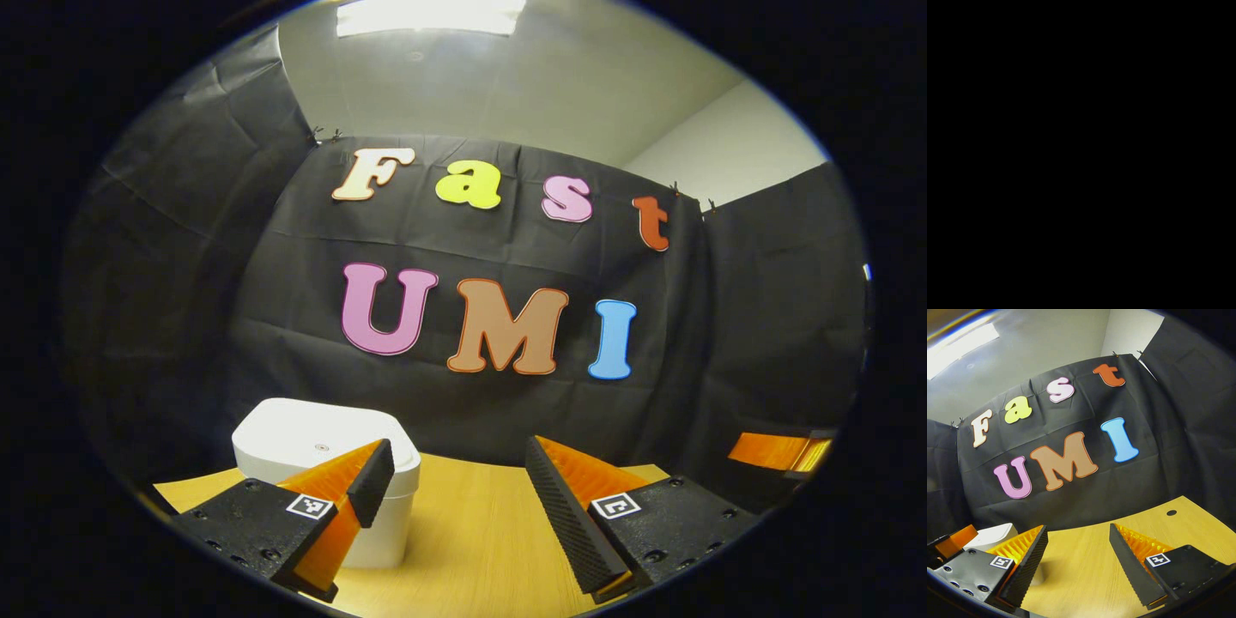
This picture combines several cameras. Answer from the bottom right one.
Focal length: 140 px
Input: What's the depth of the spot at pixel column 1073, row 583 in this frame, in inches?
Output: Approximately 12.8 in
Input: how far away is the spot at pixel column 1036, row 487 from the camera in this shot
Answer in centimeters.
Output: Approximately 85.3 cm
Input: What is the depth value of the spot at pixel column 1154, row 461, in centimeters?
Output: Approximately 83.8 cm
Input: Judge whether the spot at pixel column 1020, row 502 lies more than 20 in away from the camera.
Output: Yes
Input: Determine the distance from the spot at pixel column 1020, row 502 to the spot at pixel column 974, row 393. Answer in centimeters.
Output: Approximately 194.2 cm
